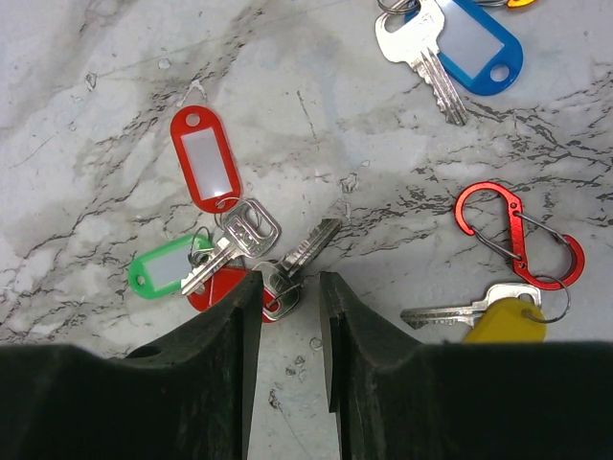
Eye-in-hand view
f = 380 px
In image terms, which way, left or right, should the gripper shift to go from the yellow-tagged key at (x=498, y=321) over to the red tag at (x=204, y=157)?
left
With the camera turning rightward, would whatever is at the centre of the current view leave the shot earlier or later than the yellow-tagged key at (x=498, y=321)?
earlier
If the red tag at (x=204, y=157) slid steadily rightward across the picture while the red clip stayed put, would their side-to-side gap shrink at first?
yes
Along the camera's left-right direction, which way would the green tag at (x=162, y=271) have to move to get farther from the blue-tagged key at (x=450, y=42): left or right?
left
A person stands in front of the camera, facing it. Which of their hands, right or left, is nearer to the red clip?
left
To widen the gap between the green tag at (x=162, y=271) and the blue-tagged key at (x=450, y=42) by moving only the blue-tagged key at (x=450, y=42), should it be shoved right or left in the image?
right
